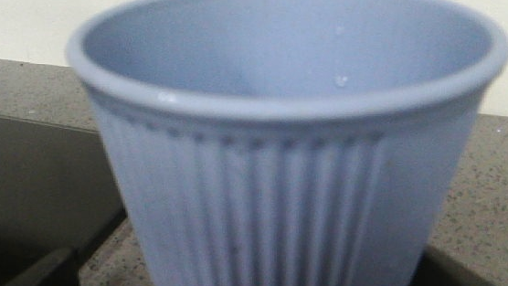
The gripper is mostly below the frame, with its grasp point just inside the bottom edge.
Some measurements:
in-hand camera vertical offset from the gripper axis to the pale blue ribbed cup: Up: 2.1in
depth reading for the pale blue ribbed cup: 2.4in
